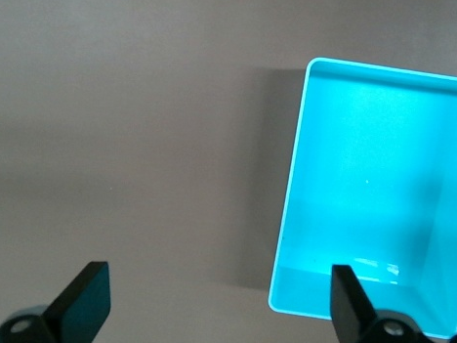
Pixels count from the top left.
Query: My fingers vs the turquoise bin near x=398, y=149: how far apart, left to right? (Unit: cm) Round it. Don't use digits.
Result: right by twenty-two centimetres
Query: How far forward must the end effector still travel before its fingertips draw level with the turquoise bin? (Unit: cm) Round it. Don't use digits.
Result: thirty-six centimetres
